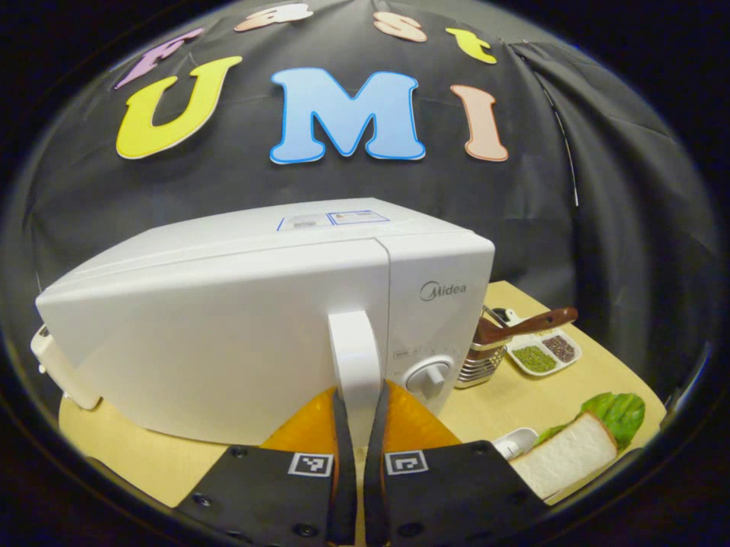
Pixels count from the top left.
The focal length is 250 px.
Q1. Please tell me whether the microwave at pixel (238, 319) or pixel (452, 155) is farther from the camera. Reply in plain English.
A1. Ranking the microwave at pixel (238, 319) and pixel (452, 155) by depth, the farther comes out as pixel (452, 155).

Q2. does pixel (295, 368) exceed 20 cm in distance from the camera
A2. no

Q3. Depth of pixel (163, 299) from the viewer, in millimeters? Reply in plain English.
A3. In camera coordinates, pixel (163, 299) has a depth of 103 mm.

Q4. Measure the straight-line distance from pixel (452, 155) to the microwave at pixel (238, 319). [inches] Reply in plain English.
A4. The microwave at pixel (238, 319) lies at a distance from pixel (452, 155) of about 25.0 in.

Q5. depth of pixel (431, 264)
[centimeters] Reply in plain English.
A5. From the viewpoint of this photo, pixel (431, 264) is 13.5 cm away.

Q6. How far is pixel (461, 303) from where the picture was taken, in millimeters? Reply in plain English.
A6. From the lens, pixel (461, 303) is about 155 mm away.

